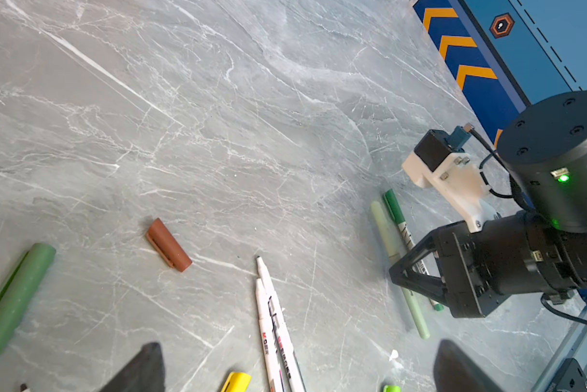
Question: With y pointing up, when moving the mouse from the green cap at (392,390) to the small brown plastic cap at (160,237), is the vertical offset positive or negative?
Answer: positive

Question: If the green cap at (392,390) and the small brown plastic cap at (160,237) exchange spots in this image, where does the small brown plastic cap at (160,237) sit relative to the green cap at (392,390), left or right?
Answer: right

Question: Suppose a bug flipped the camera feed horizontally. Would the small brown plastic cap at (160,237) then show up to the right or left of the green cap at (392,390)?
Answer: right

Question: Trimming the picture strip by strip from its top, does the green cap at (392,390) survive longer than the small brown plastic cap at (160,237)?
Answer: yes

